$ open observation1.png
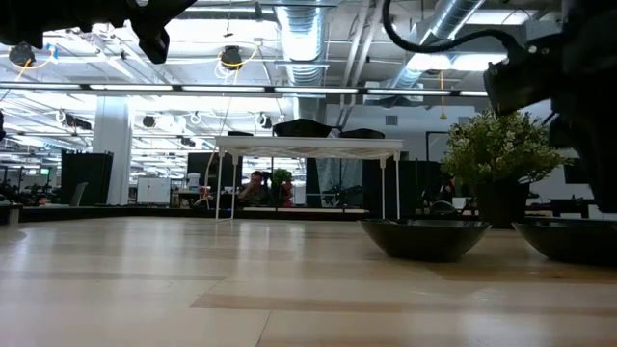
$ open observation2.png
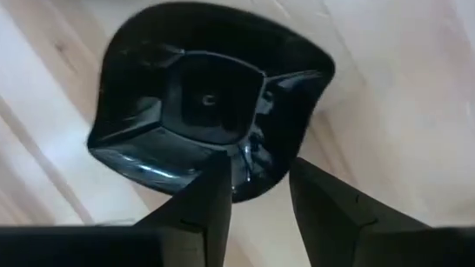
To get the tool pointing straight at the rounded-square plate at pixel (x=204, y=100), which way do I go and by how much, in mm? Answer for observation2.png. 23 mm left and 22 mm up
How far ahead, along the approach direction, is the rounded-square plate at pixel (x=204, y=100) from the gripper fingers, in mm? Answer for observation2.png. 18 mm
